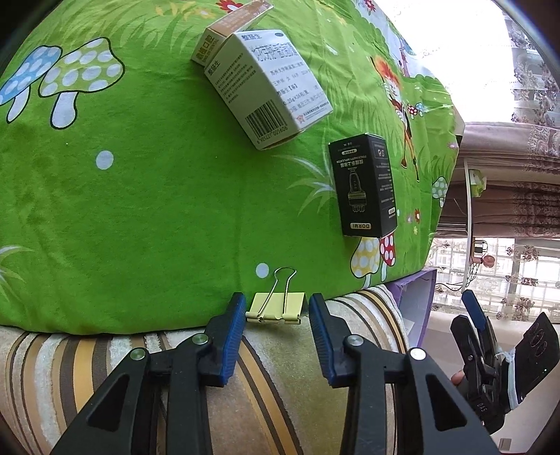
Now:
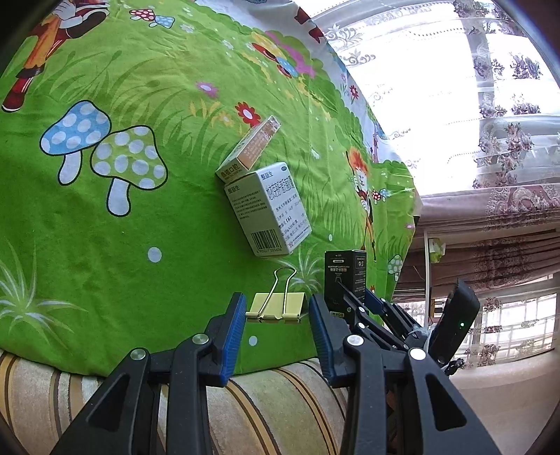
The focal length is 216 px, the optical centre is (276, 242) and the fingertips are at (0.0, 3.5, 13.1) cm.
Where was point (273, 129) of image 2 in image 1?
[262, 7]
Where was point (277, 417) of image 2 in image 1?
[296, 385]
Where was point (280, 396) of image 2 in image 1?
[304, 352]
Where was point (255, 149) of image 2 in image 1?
[236, 20]
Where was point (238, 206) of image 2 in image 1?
[224, 87]
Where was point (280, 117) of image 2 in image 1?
[279, 11]
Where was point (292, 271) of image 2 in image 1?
[315, 173]
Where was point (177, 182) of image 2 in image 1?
[137, 73]
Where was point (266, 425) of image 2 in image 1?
[278, 397]
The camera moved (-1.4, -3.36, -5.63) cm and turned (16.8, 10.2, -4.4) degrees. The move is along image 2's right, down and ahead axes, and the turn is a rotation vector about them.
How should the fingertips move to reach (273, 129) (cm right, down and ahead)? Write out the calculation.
In image 1: (262, 7)
Lens distortion: too large to triangulate
Depth ≈ 18.3 cm
Right of the camera ≈ -0.3 cm
Down from the camera ≈ -10.5 cm
From the fingertips = (right, down, depth) − fingertips = (-0.3, -10.5, 18.3) − (0.0, 3.5, 13.1) = (-0.3, -14.0, 5.2) cm
Between the fingers? no
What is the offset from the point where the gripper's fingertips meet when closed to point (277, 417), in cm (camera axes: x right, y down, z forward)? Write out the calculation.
In image 1: (296, 385)
Lens distortion: too large to triangulate
Depth ≈ 12.6 cm
Right of the camera ≈ 0.1 cm
Down from the camera ≈ 13.5 cm
From the fingertips = (right, down, depth) − fingertips = (0.1, 13.5, 12.6) − (0.0, 3.5, 13.1) = (0.1, 10.0, -0.5) cm
Between the fingers? no
